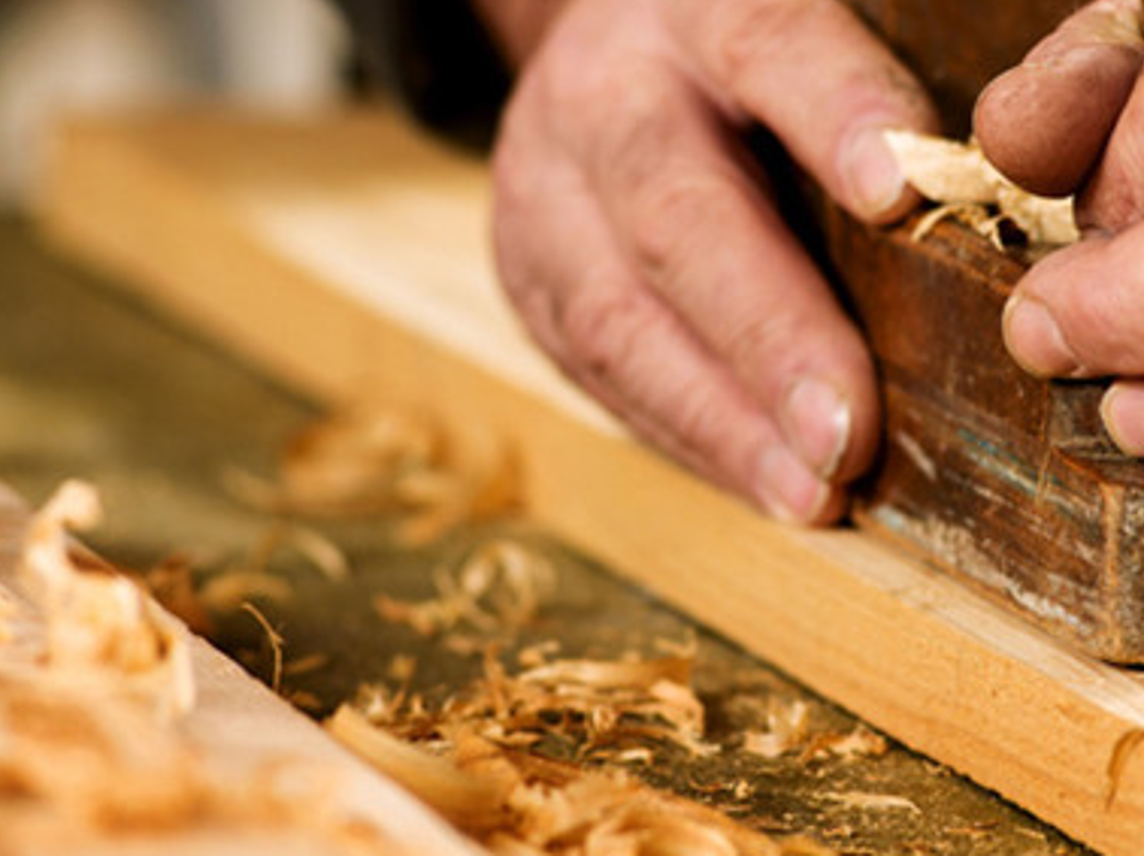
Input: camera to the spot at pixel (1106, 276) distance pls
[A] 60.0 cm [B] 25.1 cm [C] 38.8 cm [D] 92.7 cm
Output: A
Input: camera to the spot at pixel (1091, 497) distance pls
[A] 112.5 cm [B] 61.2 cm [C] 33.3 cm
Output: B
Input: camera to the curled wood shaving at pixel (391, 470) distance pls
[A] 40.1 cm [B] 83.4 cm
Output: B
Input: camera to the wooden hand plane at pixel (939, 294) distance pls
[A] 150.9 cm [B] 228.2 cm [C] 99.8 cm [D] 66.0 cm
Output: D
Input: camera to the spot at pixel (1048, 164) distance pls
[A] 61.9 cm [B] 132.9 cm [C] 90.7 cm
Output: A
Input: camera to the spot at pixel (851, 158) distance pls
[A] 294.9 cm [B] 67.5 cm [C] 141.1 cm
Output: B
